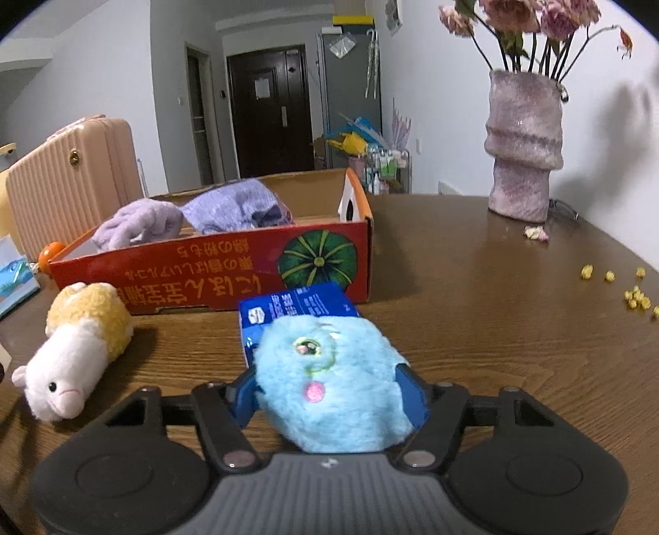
Question: Depth estimate for the wooden table seen at x=474, y=288, please. Give it in m. A rough figure will do. Tell me briefly.
Answer: 0.26 m or so.

Question: Who's farther from the camera here, the fluffy blue plush toy seen at x=330, y=379 or the surface at x=443, y=168? Tell me briefly.
Answer: The surface at x=443, y=168 is the farther one.

Question: What's the depth to the surface at x=466, y=143? Give it in m. A rough figure will do. Tell me briefly.
Answer: It's about 1.00 m away.

Question: distance from the surface at x=443, y=168 to the fluffy blue plush toy seen at x=330, y=379? Give it in m. A rough figure will do. Tell me briefly.
Answer: That's roughly 1.42 m.

Question: distance the surface at x=530, y=259 and the wooden table seen at x=474, y=288
Give it in m. A rough figure will do. Tell me briefly.
Answer: 0.12 m or so.

Question: From this vantage point, how far off is the surface at x=395, y=177? Give it in m. A rough figure will do. Tell me briefly.
Answer: Roughly 1.80 m.

Question: Tell me the distance between the camera and the surface at x=210, y=287. Give it in m. A rough figure will do. Tell me briefly.
Answer: Around 0.23 m.

